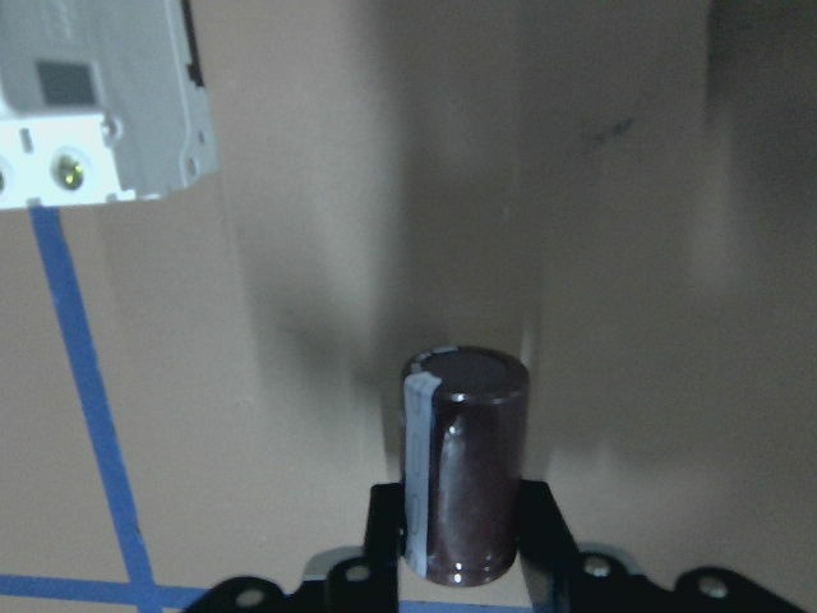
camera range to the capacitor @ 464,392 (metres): 0.129
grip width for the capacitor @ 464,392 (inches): 1.1
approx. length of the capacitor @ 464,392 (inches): 2.2
